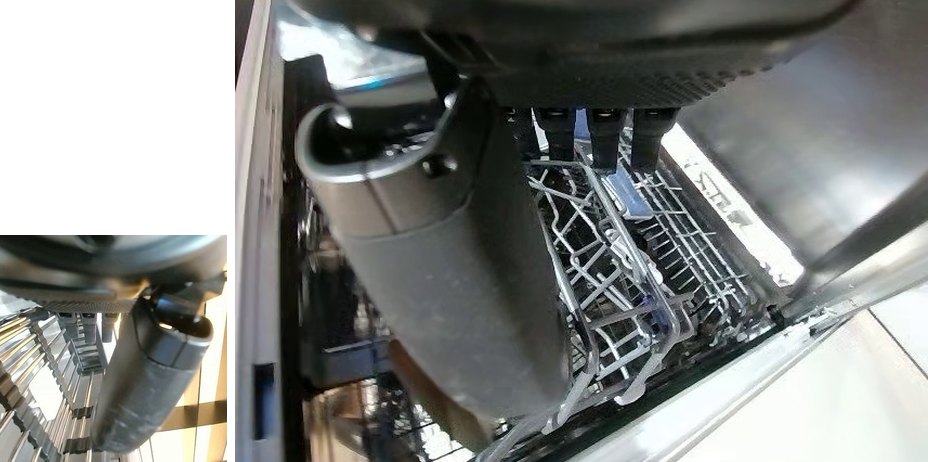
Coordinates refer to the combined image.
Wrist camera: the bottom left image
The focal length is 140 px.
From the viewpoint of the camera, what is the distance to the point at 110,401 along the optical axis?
0.206 feet

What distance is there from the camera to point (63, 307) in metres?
0.077

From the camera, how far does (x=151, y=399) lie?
5.3cm

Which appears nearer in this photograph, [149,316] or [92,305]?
[149,316]

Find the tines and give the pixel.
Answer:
[24, 358]

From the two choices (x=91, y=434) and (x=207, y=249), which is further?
(x=91, y=434)

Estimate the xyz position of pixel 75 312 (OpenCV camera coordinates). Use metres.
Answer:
(-0.023, -0.022, 0.087)

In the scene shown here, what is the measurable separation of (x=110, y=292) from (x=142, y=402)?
43 mm

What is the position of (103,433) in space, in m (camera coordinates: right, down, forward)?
(-0.005, 0.043, 0.071)

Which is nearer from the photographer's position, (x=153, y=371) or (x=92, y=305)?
(x=153, y=371)

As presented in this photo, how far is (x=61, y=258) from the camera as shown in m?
0.043

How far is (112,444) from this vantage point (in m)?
0.071

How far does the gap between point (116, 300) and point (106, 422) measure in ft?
0.186

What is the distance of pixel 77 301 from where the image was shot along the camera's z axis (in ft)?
0.215

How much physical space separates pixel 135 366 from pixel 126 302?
35mm

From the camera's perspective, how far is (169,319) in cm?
5.7

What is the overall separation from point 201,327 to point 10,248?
0.066 m

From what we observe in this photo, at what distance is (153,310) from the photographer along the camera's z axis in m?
0.054
